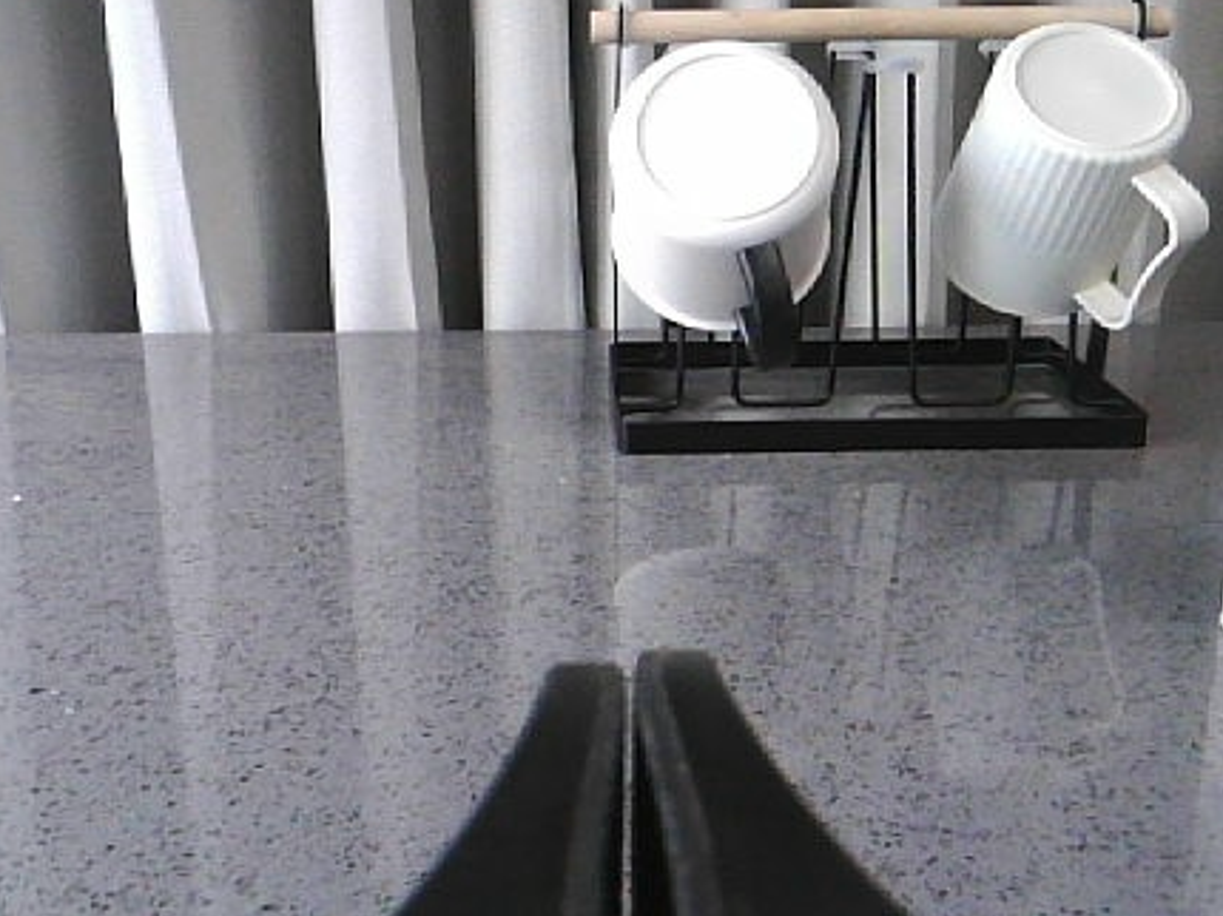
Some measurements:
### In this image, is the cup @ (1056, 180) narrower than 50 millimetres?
No.

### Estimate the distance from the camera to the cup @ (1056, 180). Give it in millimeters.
527

